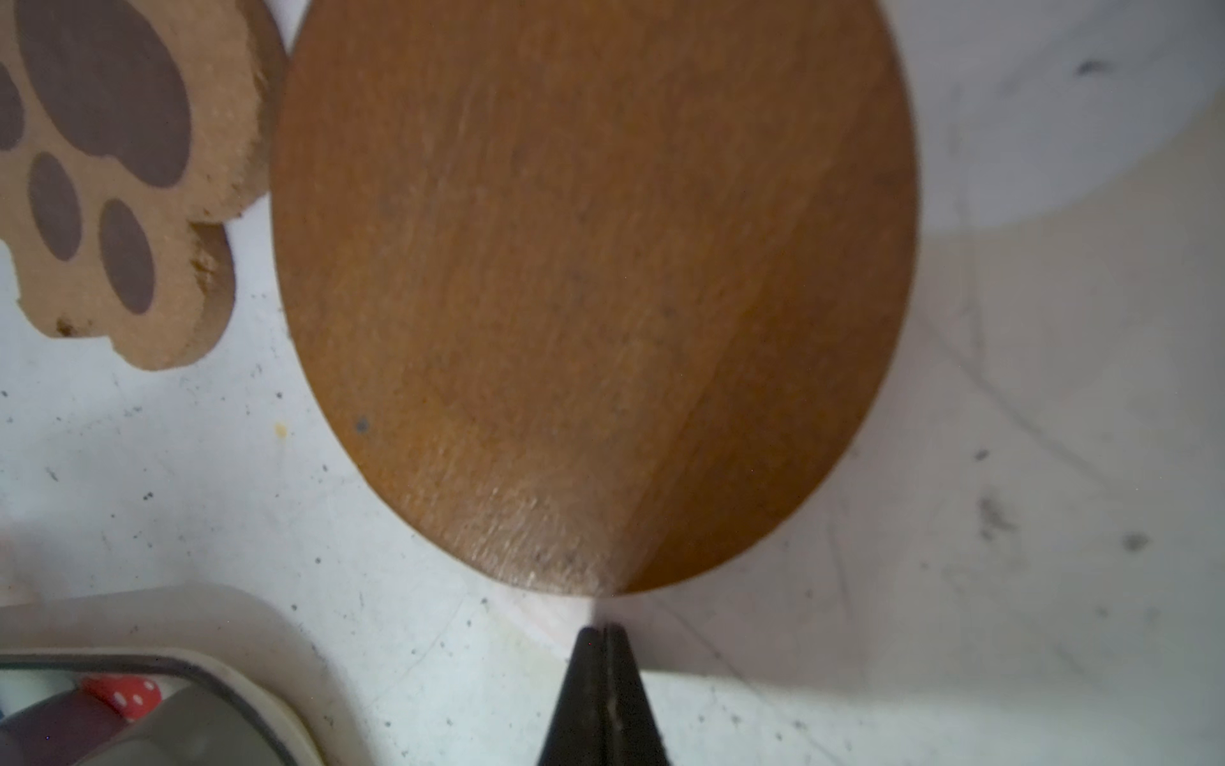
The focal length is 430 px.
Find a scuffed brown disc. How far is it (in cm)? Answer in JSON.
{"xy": [593, 203], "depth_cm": 6.6}
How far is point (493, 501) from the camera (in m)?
0.086
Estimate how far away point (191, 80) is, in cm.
8.8
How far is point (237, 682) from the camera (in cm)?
12.5
